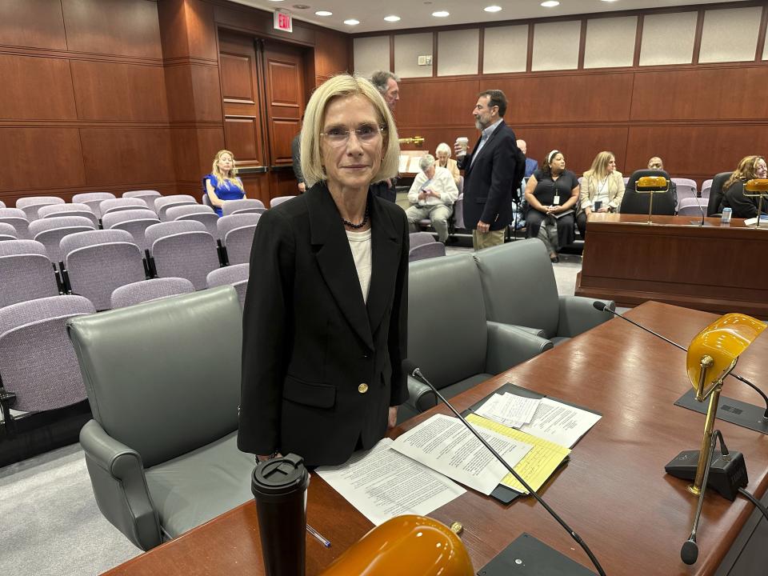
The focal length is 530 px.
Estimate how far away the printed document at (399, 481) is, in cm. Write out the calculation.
Endpoints: (316, 471), (465, 491)
Actual size: about 31.9 cm
Size in pixels = sqrt((465 - 316)^2 + (491 - 471)^2) = 150 px
Distance from the camera = focal length * actual size / size in pixels = 530 * 31.9 / 150 = 112.7 cm
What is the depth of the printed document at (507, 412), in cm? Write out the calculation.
Endpoints: (481, 405), (533, 416)
Actual size: about 14.6 cm
Size in pixels = sqrt((533 - 481)^2 + (416 - 405)^2) = 53 px
Distance from the camera = focal length * actual size / size in pixels = 530 * 14.6 / 53 = 146.0 cm
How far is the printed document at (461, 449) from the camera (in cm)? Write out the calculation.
Endpoints: (405, 432), (510, 476)
Actual size: about 26.7 cm
Size in pixels = sqrt((510 - 405)^2 + (476 - 432)^2) = 114 px
Distance from the camera = focal length * actual size / size in pixels = 530 * 26.7 / 114 = 124.1 cm
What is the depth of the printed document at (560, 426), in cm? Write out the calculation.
Endpoints: (538, 401), (596, 423)
Actual size: about 16.3 cm
Size in pixels = sqrt((596 - 538)^2 + (423 - 401)^2) = 62 px
Distance from the camera = focal length * actual size / size in pixels = 530 * 16.3 / 62 = 139.3 cm
